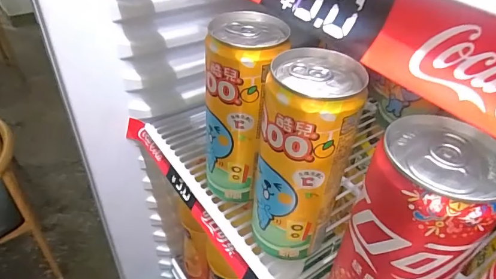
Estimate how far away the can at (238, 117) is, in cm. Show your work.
Edge pixels: (247, 10), (247, 200)
Actual size ≈ 14.5 cm
Size in the image = 200 - 10 = 190 px
Focal length ≈ 380 px
Distance = focal length * actual size / size in the image = 380 * 14.5 / 190 = 29.0 cm
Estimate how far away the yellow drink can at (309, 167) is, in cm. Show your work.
Edge pixels: (328, 49), (269, 254)
Actual size ≈ 14.1 cm
Size in the image = sqrt((328 - 269)^2 + (254 - 49)^2) = 213 px
Distance = focal length * actual size / size in the image = 380 * 14.1 / 213 = 25.2 cm
